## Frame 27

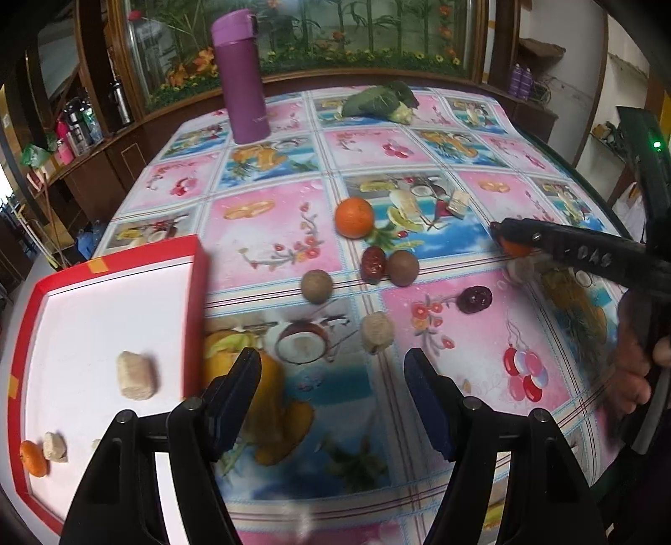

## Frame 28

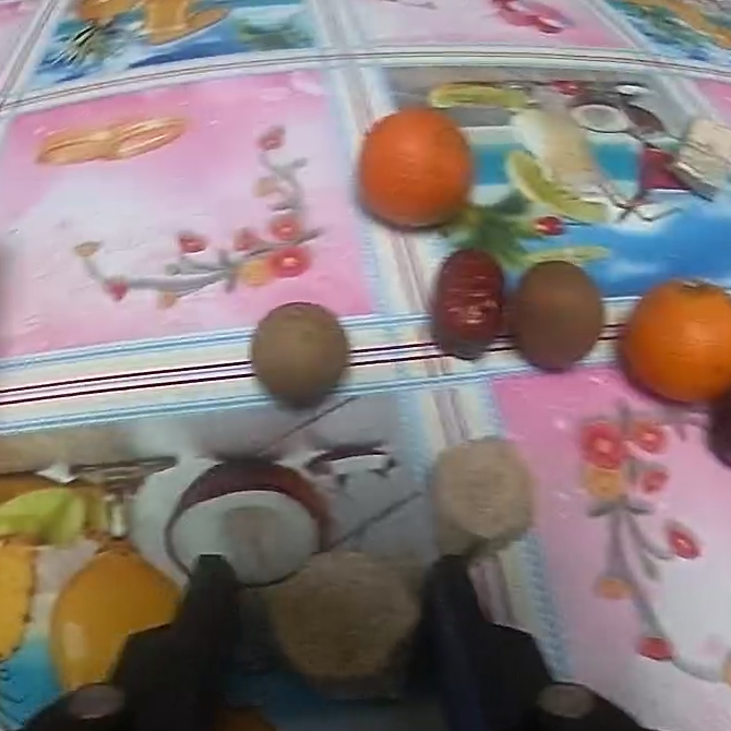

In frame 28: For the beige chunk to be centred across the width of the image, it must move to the left.
